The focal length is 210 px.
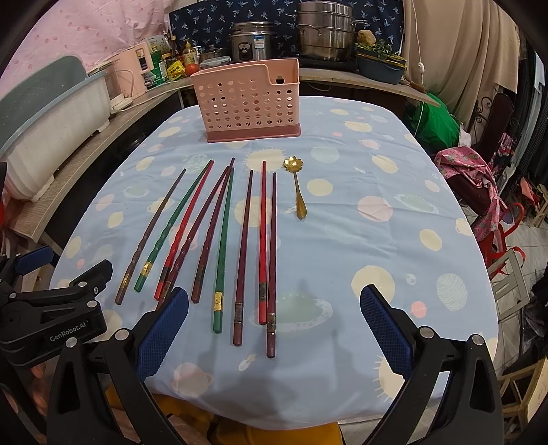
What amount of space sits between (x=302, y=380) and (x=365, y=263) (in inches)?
5.20

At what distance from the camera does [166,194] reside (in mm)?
297

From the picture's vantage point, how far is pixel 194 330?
0.574 feet

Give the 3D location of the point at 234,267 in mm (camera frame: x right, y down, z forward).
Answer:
(-43, 39, 216)

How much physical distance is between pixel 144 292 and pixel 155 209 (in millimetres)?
132

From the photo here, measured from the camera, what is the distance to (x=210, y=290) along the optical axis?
0.658 feet

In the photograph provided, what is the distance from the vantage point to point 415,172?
299mm

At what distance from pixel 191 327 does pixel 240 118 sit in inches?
13.34

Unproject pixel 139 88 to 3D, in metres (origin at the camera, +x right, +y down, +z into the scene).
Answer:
(-0.566, -0.591, 0.595)

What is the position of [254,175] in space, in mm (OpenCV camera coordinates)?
(-31, -80, 306)

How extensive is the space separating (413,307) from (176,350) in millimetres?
237

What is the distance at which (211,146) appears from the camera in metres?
0.367

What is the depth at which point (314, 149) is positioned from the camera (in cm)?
33.7

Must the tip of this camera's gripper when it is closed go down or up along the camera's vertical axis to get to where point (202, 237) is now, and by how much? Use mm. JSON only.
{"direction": "up", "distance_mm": 28}

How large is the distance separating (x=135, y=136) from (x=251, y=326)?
79.4 centimetres

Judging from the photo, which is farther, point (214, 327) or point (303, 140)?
point (303, 140)

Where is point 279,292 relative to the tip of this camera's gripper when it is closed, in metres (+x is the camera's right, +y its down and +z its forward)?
(0.003, 0.023, 0.067)

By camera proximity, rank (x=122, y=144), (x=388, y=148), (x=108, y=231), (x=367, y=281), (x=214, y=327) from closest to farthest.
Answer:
(x=214, y=327), (x=367, y=281), (x=108, y=231), (x=388, y=148), (x=122, y=144)

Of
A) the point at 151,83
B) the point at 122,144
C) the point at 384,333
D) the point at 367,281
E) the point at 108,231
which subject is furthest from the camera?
the point at 151,83

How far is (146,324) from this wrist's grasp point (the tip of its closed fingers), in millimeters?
80

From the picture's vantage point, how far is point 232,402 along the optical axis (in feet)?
0.436

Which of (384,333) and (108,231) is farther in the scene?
(108,231)

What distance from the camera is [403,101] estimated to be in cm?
70.6

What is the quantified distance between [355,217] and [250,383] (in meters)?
0.213

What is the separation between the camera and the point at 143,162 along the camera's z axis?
1.218 feet

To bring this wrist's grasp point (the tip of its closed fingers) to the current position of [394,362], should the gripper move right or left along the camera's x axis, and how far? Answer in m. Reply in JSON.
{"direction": "right", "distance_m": 0.049}

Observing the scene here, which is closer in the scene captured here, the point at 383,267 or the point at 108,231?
the point at 383,267
